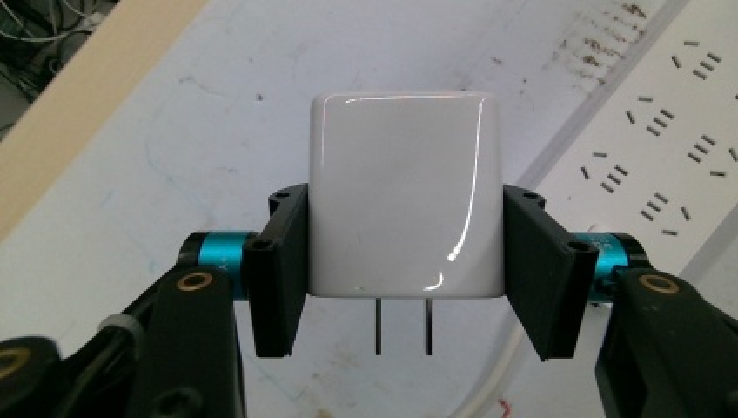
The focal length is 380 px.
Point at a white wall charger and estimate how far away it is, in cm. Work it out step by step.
Pixel: (406, 169)
Edge pixels: (310, 197), (502, 193)
Size in pixels = √((502 - 310)² + (197 - 193)²) = 192 px
Real size ≈ 5.0 cm
Distance = focal length × real size / size in pixels = 380 × 5.0 / 192 = 9.9 cm
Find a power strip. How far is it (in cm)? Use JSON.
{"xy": [641, 178], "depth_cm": 21.2}
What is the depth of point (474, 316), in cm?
24.2
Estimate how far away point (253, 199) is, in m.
0.275
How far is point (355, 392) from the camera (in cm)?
24.6
